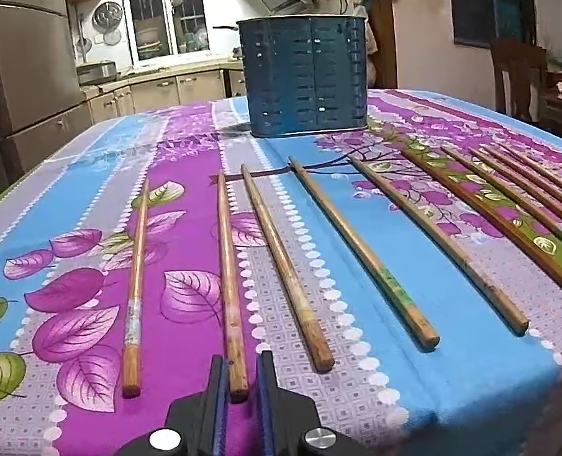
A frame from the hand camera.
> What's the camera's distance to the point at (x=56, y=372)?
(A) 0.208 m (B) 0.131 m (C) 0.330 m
B
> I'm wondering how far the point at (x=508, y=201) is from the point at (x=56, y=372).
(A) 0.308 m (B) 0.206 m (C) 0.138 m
A
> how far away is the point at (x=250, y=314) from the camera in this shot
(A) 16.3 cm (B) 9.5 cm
A
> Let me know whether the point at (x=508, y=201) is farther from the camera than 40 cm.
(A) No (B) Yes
A
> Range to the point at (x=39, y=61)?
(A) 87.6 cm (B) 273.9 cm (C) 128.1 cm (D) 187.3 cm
A
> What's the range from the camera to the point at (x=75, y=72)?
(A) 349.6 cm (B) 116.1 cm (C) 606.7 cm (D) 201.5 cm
B
